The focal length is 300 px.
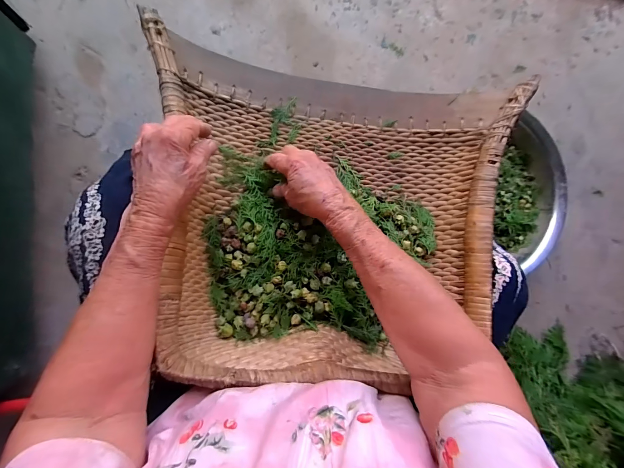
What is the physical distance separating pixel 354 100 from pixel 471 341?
1.218 feet

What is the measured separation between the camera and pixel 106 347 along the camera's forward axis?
0.800ft

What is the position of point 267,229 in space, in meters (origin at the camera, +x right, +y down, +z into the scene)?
(-0.062, -0.006, 0.406)

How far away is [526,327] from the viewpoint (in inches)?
36.21

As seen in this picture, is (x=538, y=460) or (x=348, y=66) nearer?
(x=538, y=460)

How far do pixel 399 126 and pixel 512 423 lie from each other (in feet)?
1.306

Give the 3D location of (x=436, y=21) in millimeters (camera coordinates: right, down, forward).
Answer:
(355, -609, 869)

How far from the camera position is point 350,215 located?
0.321 meters

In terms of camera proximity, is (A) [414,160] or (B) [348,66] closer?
(A) [414,160]

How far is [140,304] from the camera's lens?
26.6 centimetres

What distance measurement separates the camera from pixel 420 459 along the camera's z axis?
241 mm

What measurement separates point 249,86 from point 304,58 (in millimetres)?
435

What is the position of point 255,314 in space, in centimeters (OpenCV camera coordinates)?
(-7.8, 10.9, 40.0)

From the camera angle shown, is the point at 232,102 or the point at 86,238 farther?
the point at 232,102

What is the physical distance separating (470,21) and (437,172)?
0.712m

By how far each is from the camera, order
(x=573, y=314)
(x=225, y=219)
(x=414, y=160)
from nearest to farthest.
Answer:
1. (x=225, y=219)
2. (x=414, y=160)
3. (x=573, y=314)

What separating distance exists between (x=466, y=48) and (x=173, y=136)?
94.1 cm

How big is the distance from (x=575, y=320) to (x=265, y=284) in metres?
1.023

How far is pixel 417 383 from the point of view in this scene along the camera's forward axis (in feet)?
0.965

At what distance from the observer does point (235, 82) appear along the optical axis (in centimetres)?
42.3

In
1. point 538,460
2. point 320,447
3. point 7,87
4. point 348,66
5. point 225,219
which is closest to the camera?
point 538,460

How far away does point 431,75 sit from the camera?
864mm

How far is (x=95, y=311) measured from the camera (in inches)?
9.89
